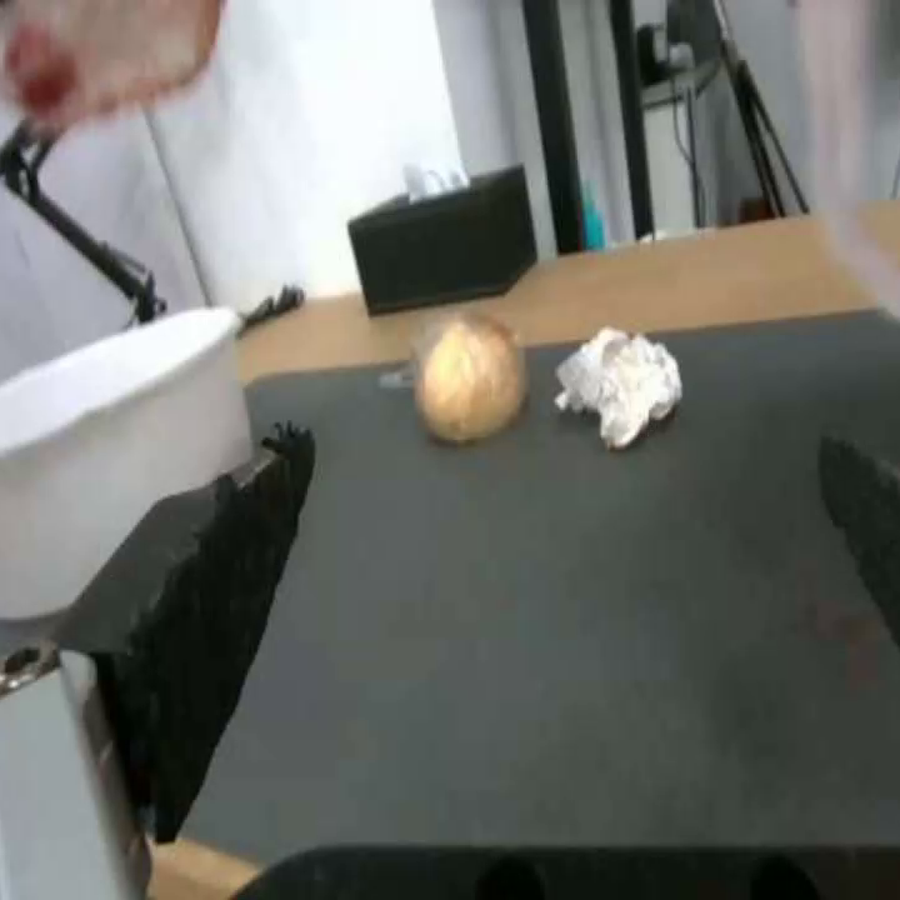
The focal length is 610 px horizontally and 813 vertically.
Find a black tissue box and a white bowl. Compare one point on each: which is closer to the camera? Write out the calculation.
Black tissue box: at (461, 245), depth: about 71.8 cm
White bowl: at (40, 473), depth: about 34.8 cm
Comparison: 34.8 < 71.8
Closer: white bowl
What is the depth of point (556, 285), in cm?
70.5
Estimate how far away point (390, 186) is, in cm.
87.3
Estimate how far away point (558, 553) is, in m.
0.318
